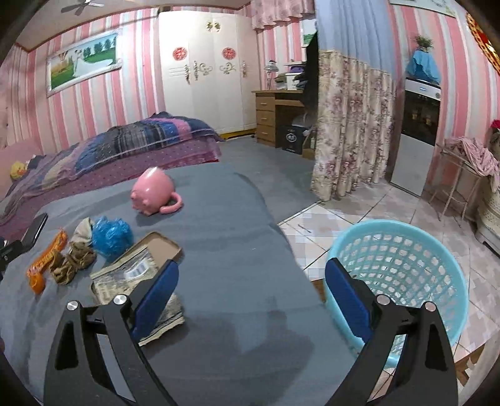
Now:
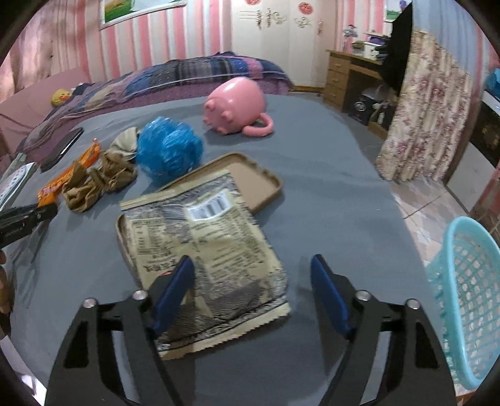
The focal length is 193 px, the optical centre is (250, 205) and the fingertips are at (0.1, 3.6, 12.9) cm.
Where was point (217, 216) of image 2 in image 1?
[142, 274]
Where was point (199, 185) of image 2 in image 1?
[131, 258]
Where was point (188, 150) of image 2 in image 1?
[122, 237]
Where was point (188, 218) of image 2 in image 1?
[126, 277]
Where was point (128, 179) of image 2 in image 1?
[92, 259]
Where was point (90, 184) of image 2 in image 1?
[67, 264]
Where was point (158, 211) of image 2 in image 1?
[111, 277]
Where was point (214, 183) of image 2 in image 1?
[139, 255]
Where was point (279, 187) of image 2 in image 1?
[179, 250]
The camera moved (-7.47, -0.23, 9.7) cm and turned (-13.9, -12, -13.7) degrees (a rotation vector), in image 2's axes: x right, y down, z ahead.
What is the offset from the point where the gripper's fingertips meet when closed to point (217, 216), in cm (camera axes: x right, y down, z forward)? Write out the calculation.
Match in image 1: (142, 274)
Lens distortion: too large to triangulate
Depth by eye ≈ 13.6 cm
Right of the camera = (x − centre x) × depth ÷ focal length = (217 − 250) × 13.6 ÷ 193 = -2.3 cm
Down from the camera = (y − centre y) × depth ÷ focal length = (216 − 205) × 13.6 ÷ 193 = 0.8 cm
From the fingertips = (right, down, depth) − fingertips = (-2.3, 0.8, 13.6) − (0.1, 3.6, 12.9) = (-2.4, -2.8, 0.7) cm
Would closing now pinch that exact spot? no
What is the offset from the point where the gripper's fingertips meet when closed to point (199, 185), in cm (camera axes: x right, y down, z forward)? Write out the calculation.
Match in image 1: (131, 258)
Lens distortion: too large to triangulate
Depth by eye ≈ 15.6 cm
Right of the camera = (x − centre x) × depth ÷ focal length = (199 − 250) × 15.6 ÷ 193 = -4.1 cm
Down from the camera = (y − centre y) × depth ÷ focal length = (185 − 205) × 15.6 ÷ 193 = -1.6 cm
From the fingertips = (right, down, depth) − fingertips = (-4.1, -1.6, 15.6) − (0.1, 3.6, 12.9) = (-4.2, -5.2, 2.7) cm
Would closing now pinch that exact spot? no
